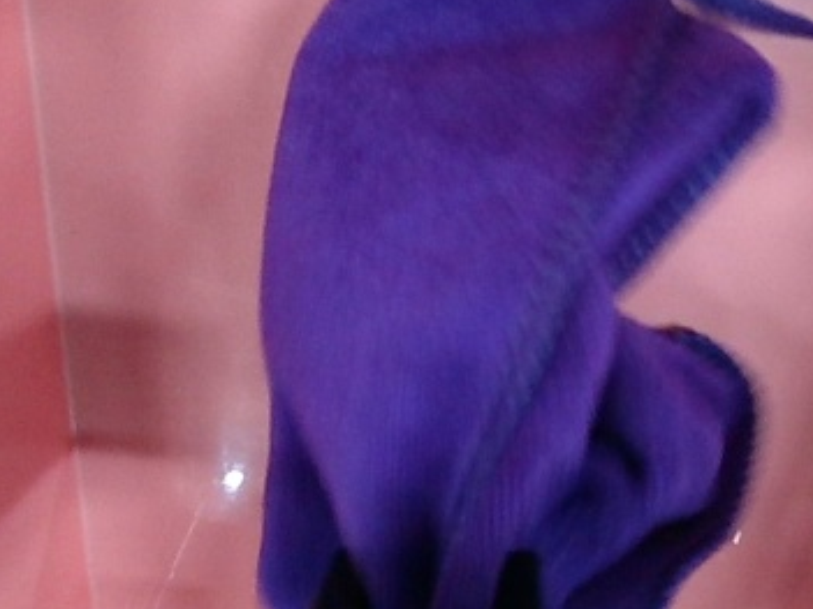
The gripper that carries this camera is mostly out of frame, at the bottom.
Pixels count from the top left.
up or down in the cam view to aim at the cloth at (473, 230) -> up
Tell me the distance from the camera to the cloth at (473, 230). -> 5.8 inches
